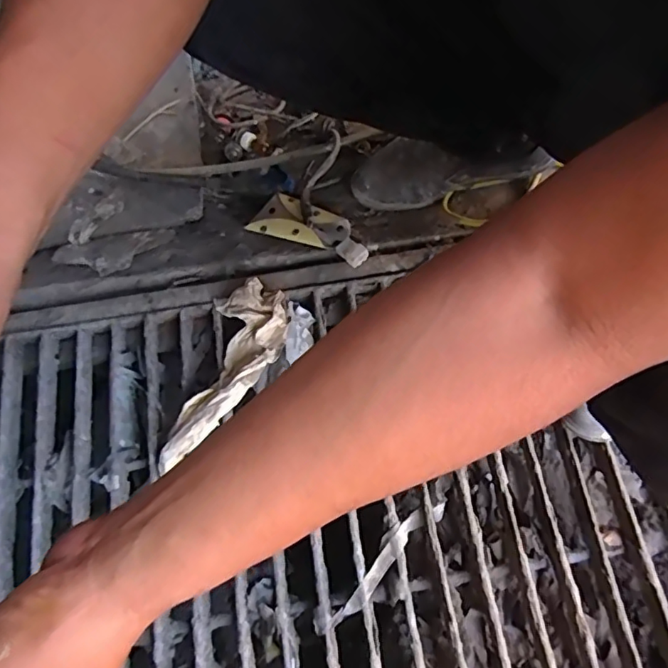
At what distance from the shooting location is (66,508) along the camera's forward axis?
1.988ft

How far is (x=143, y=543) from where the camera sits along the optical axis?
256 millimetres

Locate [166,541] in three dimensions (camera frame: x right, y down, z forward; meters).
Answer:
(-0.078, 0.097, 0.253)

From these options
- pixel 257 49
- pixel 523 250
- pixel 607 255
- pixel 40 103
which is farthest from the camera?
pixel 257 49

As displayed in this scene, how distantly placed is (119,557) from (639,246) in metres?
0.26

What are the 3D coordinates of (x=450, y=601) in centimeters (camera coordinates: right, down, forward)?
(11.9, 27.3, 54.1)

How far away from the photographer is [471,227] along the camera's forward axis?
688 mm

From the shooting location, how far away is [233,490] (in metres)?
0.25

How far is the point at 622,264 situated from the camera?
0.19m

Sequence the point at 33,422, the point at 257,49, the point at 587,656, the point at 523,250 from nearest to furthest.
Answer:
1. the point at 523,250
2. the point at 257,49
3. the point at 587,656
4. the point at 33,422

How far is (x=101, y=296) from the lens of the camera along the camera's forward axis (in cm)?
68.6

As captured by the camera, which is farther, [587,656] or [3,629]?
[587,656]

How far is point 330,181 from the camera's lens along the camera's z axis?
0.75 metres

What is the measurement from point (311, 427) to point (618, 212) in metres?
0.15

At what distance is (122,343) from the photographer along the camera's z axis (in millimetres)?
665

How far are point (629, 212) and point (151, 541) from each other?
0.25 m

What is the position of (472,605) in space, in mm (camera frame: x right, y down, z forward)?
(145, 285, 556)

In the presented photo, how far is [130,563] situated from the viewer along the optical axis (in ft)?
0.83

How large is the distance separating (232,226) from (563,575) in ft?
1.94

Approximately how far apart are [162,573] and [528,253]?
0.22 metres

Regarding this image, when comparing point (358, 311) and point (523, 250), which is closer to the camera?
point (523, 250)

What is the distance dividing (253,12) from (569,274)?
0.31 metres

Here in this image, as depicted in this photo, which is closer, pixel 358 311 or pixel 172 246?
pixel 358 311
